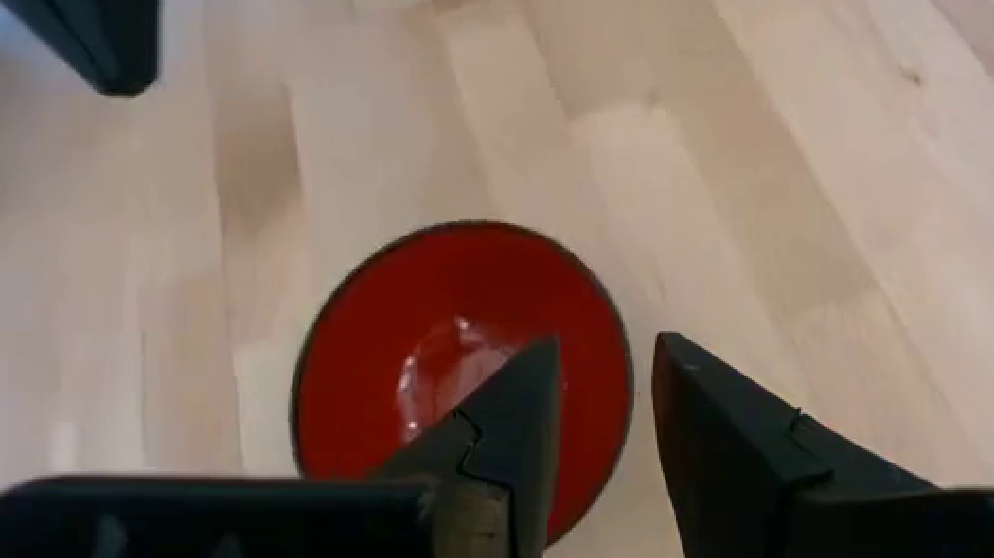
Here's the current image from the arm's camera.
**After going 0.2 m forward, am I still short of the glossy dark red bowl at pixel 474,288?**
no

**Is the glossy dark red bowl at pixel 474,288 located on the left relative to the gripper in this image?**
yes

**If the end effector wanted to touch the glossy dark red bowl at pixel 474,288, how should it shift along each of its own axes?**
left 0.039 m, then down 0.032 m, then forward 0.107 m

